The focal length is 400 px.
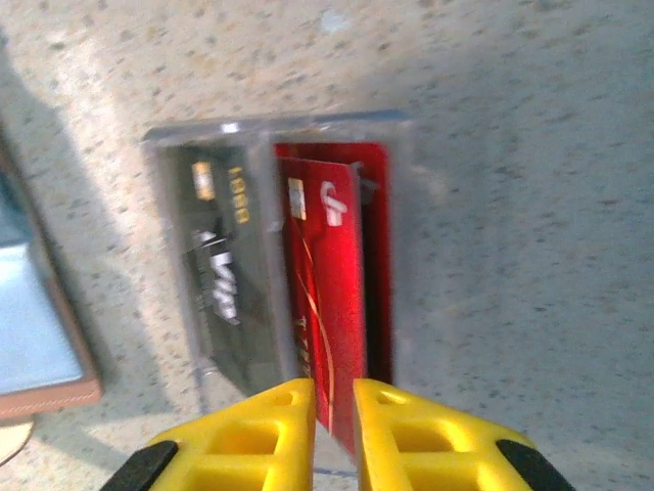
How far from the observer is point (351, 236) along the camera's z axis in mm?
85

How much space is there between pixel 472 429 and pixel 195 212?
0.344 feet

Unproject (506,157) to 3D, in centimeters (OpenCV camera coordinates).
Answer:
(6.6, -3.4, 14.7)

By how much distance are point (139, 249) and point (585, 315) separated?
0.187 metres

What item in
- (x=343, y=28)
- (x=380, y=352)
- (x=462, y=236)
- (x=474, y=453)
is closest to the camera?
(x=474, y=453)

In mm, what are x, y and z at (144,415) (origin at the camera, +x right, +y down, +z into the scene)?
(-87, 79, 188)

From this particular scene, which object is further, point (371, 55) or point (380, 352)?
point (371, 55)

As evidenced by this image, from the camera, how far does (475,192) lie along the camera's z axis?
0.496ft

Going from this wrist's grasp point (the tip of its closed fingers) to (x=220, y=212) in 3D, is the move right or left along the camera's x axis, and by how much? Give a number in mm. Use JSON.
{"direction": "left", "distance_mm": 34}

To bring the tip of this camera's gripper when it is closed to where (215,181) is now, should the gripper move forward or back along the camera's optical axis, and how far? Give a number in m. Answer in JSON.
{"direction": "forward", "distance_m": 0.024}

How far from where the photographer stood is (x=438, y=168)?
0.488ft

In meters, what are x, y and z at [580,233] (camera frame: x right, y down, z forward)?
(0.099, -0.006, 0.156)

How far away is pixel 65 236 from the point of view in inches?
6.29

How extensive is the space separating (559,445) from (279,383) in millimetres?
152

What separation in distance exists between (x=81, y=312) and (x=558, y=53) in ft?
0.691

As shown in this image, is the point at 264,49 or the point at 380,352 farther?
the point at 264,49

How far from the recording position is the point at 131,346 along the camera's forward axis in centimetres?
17.6

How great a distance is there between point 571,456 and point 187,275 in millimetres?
198

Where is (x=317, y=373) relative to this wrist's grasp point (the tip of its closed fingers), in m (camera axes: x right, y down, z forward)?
(-0.005, 0.000, 0.019)

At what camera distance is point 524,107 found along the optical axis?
0.463 ft

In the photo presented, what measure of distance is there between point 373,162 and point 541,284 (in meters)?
0.110

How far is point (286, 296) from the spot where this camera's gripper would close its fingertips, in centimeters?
3.1

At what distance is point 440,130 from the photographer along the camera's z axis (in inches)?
5.68

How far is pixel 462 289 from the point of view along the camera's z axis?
16.4 cm

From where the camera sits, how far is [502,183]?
0.492 ft

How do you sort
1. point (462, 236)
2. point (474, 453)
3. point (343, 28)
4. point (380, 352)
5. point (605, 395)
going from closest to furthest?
point (474, 453)
point (380, 352)
point (343, 28)
point (462, 236)
point (605, 395)
